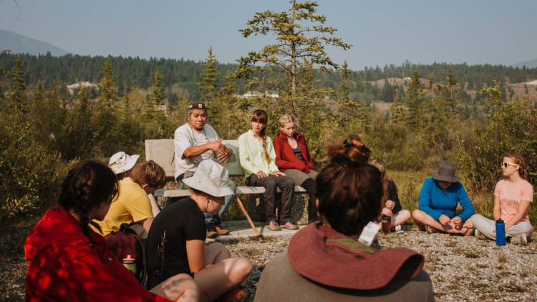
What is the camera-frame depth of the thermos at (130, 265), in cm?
299.4
